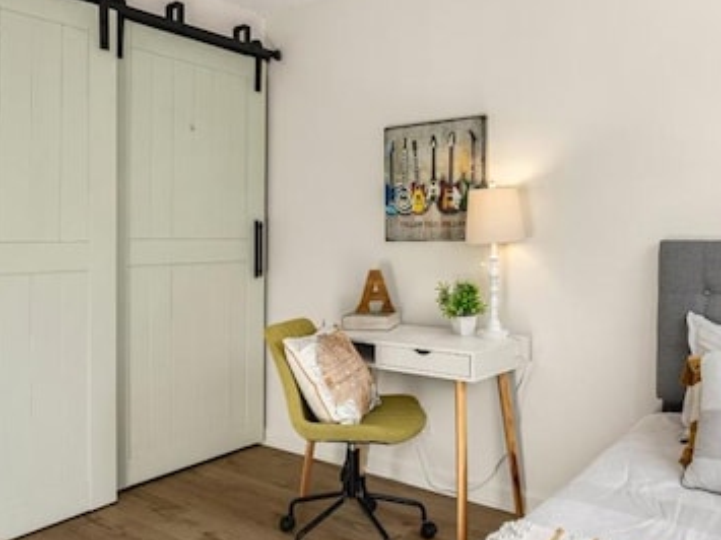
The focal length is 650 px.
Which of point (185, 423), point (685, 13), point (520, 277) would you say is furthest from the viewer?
point (185, 423)

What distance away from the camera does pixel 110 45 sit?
3022 millimetres

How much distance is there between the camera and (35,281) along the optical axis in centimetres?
283

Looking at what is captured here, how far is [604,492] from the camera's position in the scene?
1.61m

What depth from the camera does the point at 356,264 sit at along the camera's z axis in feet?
11.1

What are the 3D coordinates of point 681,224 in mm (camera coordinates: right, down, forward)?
(1206, -171, 2312)

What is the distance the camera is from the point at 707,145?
7.36 feet

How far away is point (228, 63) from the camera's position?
3.60 m

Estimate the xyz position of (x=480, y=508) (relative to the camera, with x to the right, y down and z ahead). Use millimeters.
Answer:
(541, 1060, 2880)

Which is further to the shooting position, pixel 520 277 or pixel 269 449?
pixel 269 449

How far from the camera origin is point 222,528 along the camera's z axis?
2786 millimetres

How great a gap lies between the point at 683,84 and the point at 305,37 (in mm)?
2080

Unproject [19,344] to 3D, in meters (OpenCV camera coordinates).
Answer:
(-1.35, 0.29, 2.80)

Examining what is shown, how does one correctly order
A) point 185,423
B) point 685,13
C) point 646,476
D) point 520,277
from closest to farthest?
point 646,476 → point 685,13 → point 520,277 → point 185,423

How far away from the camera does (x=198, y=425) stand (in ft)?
11.7

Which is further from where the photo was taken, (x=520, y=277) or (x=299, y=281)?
(x=299, y=281)

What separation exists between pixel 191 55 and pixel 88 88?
0.66 meters

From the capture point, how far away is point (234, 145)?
143 inches

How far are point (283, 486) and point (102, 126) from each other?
1.86m

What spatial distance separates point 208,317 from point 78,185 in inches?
38.9

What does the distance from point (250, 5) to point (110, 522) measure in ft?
8.85

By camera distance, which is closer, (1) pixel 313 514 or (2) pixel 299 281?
(1) pixel 313 514

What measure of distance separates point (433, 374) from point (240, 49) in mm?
2136
